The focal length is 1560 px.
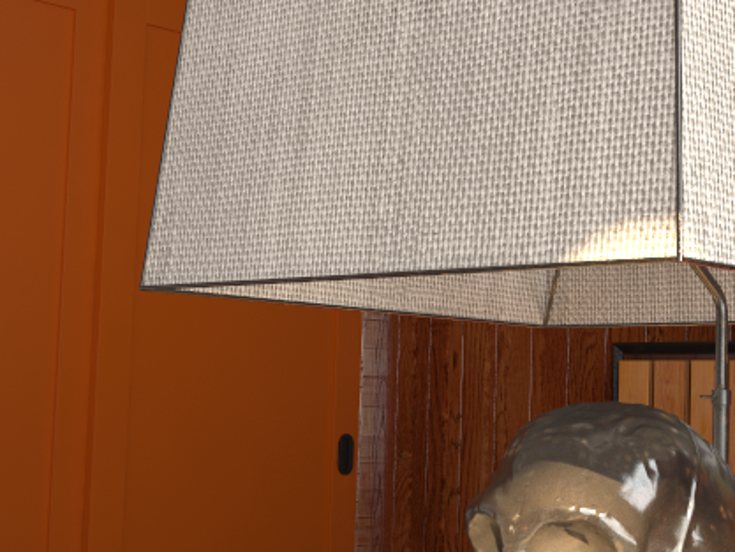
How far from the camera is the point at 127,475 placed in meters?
3.80

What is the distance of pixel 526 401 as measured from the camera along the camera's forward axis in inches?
157

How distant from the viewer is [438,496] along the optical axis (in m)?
4.17

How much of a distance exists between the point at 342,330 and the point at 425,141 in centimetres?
365

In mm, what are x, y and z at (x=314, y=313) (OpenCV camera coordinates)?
(-140, 100, 4243)

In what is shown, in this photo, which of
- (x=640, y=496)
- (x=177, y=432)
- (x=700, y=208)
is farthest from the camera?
(x=177, y=432)

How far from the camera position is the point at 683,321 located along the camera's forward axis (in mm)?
917

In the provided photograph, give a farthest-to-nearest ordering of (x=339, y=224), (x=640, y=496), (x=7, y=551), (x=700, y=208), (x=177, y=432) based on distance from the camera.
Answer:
1. (x=177, y=432)
2. (x=7, y=551)
3. (x=640, y=496)
4. (x=339, y=224)
5. (x=700, y=208)

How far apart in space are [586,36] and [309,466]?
3.67m

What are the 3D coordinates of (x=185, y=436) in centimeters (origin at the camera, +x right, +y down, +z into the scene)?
(-45, 40, 393)

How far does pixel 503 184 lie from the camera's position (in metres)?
0.62

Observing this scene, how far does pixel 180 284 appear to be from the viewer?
2.46 ft

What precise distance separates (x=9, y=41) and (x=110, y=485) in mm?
1057

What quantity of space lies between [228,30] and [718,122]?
0.90ft

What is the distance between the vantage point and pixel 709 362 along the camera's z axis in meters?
3.23

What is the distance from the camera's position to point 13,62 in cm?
366

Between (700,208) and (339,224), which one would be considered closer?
(700,208)

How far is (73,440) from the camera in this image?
12.2 feet

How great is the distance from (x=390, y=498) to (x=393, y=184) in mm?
3698

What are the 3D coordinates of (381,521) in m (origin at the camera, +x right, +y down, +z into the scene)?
(0.04, 0.67, 4.31)

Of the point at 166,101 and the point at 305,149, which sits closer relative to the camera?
the point at 305,149

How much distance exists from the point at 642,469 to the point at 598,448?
0.08 feet
